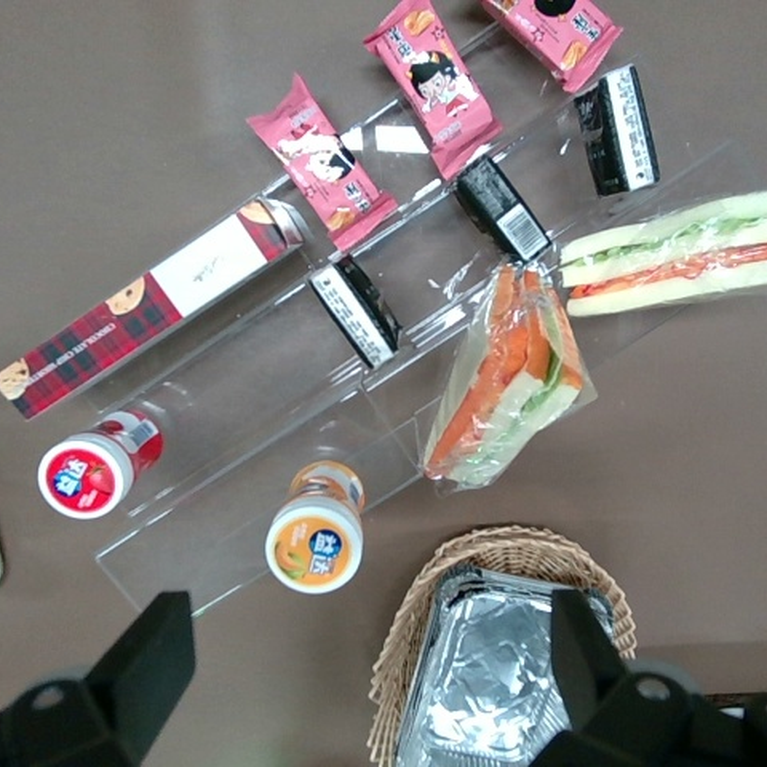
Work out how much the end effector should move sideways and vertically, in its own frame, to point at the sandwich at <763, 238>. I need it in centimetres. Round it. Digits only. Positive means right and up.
(19, 11)
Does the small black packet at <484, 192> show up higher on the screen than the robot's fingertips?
yes
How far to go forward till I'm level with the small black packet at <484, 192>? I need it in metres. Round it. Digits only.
0.27
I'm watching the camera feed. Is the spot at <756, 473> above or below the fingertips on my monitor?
above
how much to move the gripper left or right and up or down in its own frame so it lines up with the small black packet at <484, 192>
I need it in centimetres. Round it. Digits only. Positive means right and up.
(5, 15)
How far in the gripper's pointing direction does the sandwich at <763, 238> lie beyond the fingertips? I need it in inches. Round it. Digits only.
7
